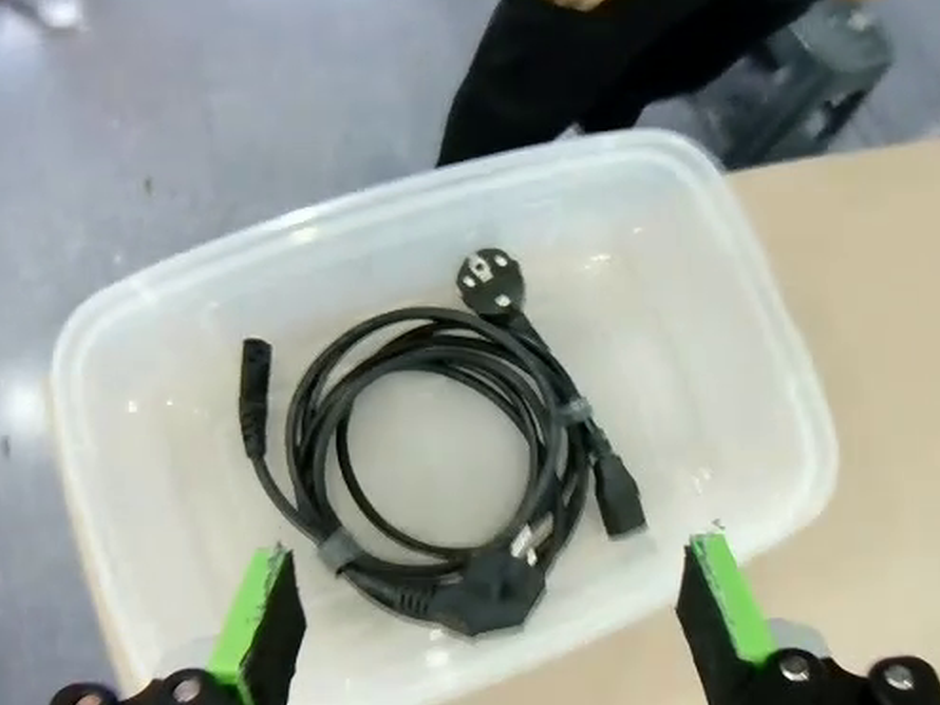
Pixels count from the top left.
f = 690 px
Width-wise, the white bin comes in at 217 millimetres.
